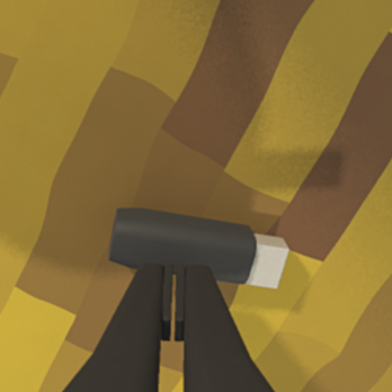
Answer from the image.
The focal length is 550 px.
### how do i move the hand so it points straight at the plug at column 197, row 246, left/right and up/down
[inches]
right by 0.2in, up by 0.1in

